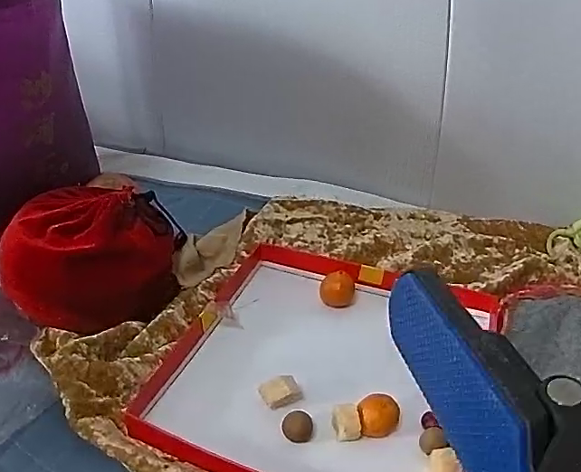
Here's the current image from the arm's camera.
Input: Tell me the distance between the camera and point column 124, row 464.
Output: approximately 38.6 cm
Input: What is the depth value of point column 9, row 158?
Output: approximately 51.2 cm
Input: Work out whether point column 490, row 428 or point column 33, row 259 is the more distant one.
Output: point column 33, row 259
